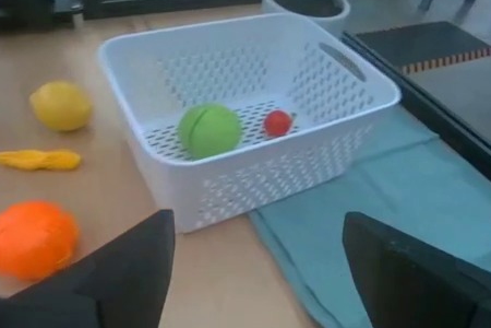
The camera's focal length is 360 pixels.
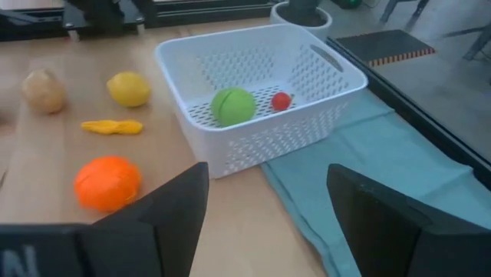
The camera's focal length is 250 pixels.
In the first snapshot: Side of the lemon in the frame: left.
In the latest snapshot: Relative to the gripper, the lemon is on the left.
